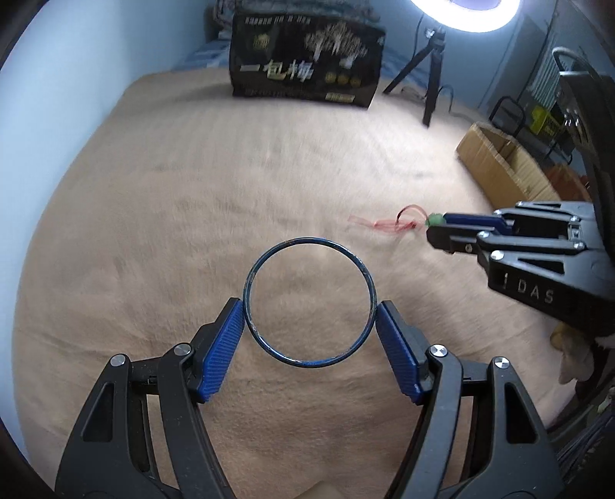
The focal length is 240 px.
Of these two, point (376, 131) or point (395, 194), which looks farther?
point (376, 131)

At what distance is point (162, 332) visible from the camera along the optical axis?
13.3 cm

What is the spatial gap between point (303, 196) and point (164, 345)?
0.168 m

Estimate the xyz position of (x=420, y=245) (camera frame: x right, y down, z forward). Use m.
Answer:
(0.103, 0.002, 0.201)

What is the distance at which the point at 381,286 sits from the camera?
0.576 ft

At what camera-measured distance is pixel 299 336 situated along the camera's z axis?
149 millimetres

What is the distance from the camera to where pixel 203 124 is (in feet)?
0.857

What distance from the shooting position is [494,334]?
0.523 feet

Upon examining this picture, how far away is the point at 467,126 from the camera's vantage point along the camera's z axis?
41.7cm

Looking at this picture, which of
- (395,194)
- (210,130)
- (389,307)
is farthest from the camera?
(210,130)

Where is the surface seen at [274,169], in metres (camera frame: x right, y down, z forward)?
(-0.034, -0.074, 0.228)

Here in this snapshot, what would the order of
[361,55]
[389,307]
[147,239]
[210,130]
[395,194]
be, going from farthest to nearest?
[361,55]
[210,130]
[395,194]
[147,239]
[389,307]

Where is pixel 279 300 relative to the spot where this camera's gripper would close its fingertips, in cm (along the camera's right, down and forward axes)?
(-2.0, 0.5, 2.9)

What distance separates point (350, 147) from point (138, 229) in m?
0.246

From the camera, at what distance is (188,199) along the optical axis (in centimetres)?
19.3

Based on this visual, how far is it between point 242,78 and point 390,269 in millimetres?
340

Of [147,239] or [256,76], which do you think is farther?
[256,76]

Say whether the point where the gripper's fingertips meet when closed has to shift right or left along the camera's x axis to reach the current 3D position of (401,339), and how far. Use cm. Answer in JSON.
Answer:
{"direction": "right", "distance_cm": 3.7}

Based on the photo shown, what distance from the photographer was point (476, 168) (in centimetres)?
26.6

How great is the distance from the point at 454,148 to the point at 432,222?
0.901ft

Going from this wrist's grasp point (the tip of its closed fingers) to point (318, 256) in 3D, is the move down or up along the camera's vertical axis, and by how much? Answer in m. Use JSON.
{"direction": "up", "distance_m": 0.024}

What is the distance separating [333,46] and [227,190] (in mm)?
279

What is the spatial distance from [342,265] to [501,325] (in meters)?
0.178

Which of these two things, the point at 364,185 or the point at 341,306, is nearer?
the point at 341,306

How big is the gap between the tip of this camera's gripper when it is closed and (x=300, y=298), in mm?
33

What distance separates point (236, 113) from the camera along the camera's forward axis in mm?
284

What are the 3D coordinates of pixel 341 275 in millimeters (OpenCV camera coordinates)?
(25, 25, 176)
